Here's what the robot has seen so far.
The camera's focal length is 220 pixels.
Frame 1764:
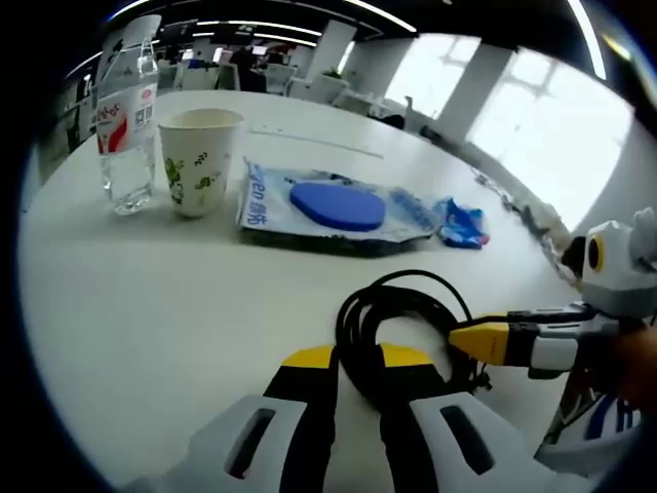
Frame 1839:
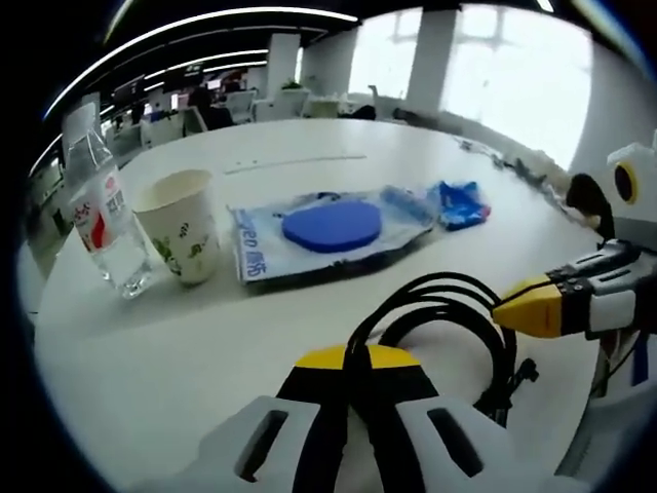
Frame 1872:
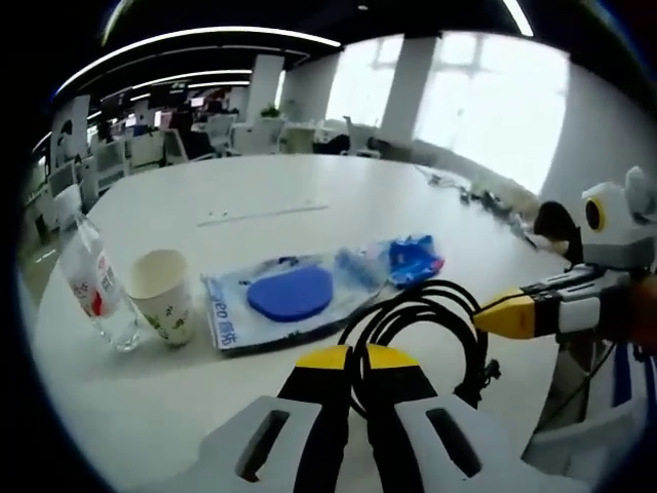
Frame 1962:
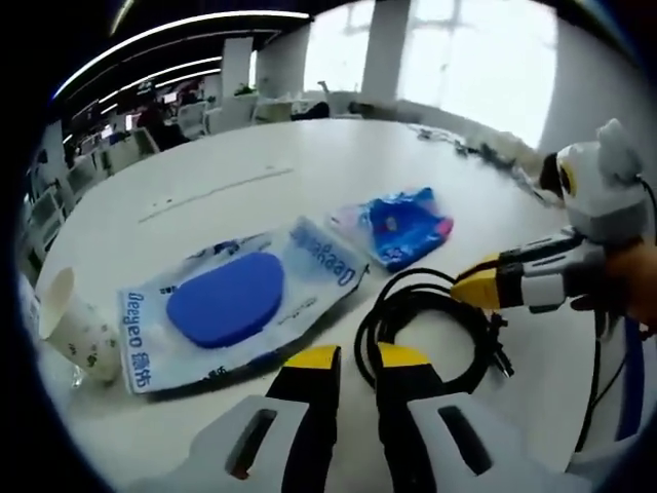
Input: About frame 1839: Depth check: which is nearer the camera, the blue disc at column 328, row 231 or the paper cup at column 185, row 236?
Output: The paper cup is the nearer one.
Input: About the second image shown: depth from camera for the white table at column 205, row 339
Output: Depth: 4.8 inches.
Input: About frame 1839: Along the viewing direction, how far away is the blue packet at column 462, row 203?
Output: 12.2 inches or so.
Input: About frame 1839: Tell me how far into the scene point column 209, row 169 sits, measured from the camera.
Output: Around 13.4 inches.
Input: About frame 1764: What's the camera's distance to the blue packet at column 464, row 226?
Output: The blue packet at column 464, row 226 sits about 12.7 inches away.
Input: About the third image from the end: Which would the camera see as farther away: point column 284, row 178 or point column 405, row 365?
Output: That would be point column 284, row 178.
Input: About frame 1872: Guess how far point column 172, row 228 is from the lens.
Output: Approximately 12.3 inches.
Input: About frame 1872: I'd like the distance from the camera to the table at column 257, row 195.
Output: Maybe 19.1 inches.
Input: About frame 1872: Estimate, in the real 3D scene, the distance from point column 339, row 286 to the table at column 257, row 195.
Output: Straight line: 13.7 inches.
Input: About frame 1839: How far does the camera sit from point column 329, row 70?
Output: The depth is 136.9 inches.
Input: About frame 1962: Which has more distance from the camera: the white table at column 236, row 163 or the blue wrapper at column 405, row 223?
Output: The white table is deeper.
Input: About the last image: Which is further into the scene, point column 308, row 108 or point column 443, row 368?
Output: Point column 308, row 108 is farther.
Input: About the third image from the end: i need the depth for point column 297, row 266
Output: I'd say 6.7 inches.
